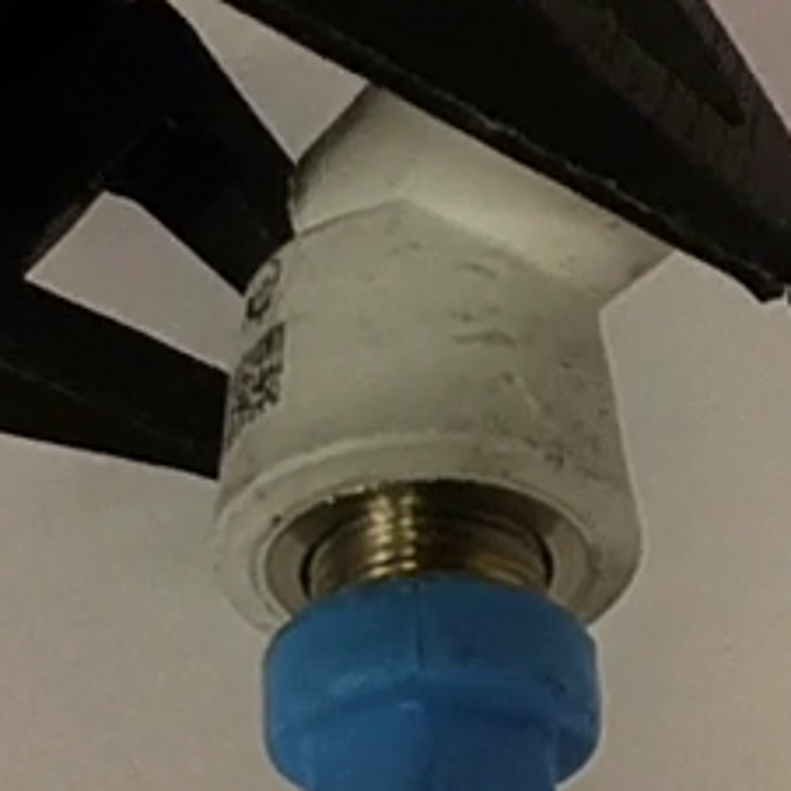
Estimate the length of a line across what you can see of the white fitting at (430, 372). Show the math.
True size: about 3.3 cm
Endpoints: (238, 353), (614, 391)
Size in pixels = sqrt((614 - 238)^2 + (391 - 353)^2) = 378 px
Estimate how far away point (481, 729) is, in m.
0.085
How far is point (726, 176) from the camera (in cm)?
9.7
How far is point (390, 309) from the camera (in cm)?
10.0
